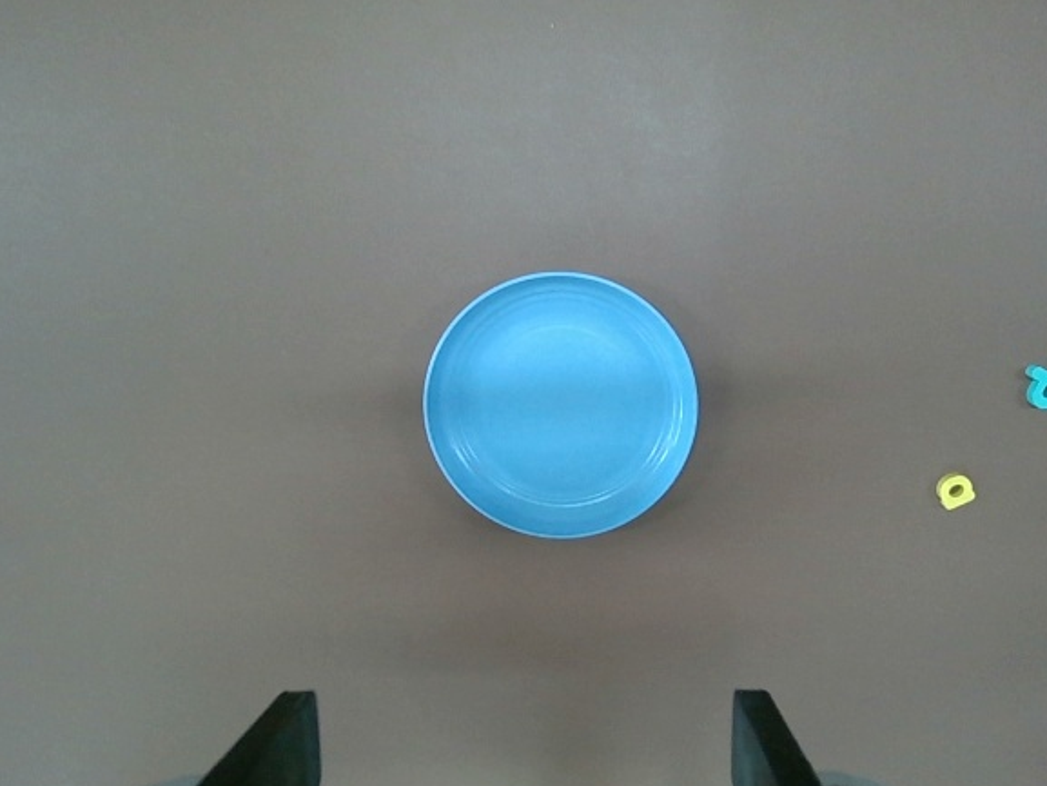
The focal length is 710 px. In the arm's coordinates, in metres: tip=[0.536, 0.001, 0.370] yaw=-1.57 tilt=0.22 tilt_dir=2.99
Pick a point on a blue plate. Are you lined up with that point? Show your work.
Blue plate: pixel (559, 382)
Going straight down, the gripper lands at: (573, 373)
Offset right in the picture ≈ -0.011 m
Offset up in the picture ≈ -0.006 m
Picture right, in the arm's axes = (cos(yaw), sin(yaw)) = (cos(-1.57), sin(-1.57)) = (0.001, -1.000)
Picture up, in the arm's axes = (-sin(yaw), cos(yaw)) = (1.000, 0.001)
Move = offset right × picture right + offset up × picture up = -0.011 × (0.001, -1.000) + (-0.006) × (1.000, 0.001) = (-0.006, 0.011) m
Target = tip + move = (0.536, 0.001) + (-0.006, 0.011) = (0.530, 0.012) m
Length of the move = √((-0.006)² + 0.011²) = 0.013 m
Lined up (within 0.02 m)? 0.013 < 0.02, so yes
